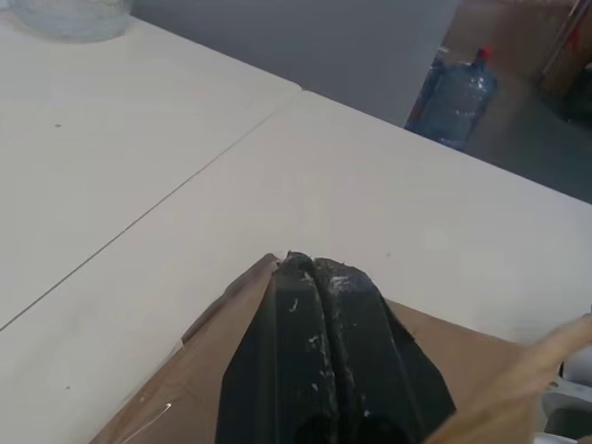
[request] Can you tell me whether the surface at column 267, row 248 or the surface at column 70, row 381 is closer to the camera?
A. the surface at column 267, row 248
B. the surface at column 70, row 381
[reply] B.
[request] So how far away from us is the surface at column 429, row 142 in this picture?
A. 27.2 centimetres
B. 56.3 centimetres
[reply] B.
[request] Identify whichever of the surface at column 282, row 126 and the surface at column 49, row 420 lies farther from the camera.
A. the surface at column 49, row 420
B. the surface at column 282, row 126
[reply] B.
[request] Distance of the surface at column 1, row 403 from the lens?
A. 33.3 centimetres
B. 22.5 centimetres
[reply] B.
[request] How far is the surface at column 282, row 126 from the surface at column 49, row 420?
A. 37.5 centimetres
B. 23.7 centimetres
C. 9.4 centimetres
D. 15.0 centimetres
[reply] A.
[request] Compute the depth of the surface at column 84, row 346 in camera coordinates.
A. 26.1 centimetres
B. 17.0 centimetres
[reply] A.
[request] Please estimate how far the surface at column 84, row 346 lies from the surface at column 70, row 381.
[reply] 2.3 centimetres
